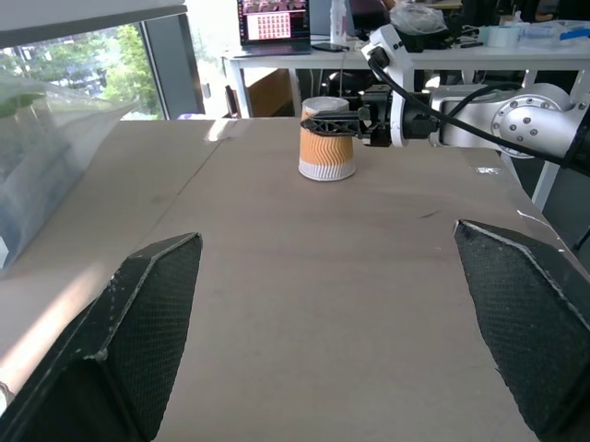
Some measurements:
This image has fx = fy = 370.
Between the spot at pixel 524,120 and the spot at pixel 505,40, the one lying at greater depth is the spot at pixel 505,40.
Between the spot at pixel 336,38 and the spot at pixel 352,420, the one lying at greater depth is the spot at pixel 336,38.
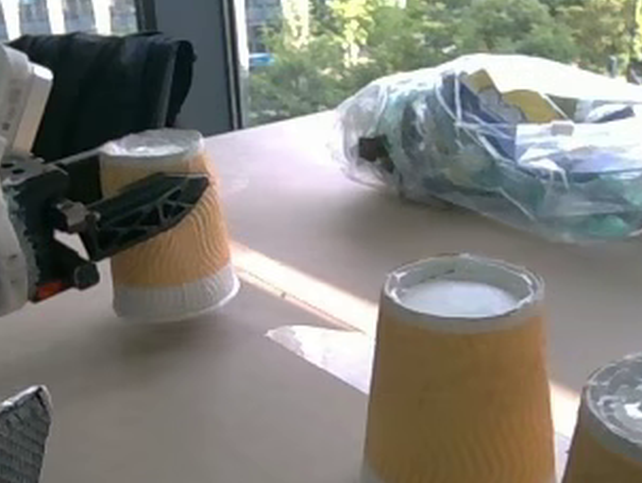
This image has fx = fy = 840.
Between the spot at pixel 534,286 and the spot at pixel 598,464, the one lying at greater depth is the spot at pixel 534,286.
Between the spot at pixel 43,367 and the spot at pixel 377,481, the one lying at greater depth is the spot at pixel 43,367.
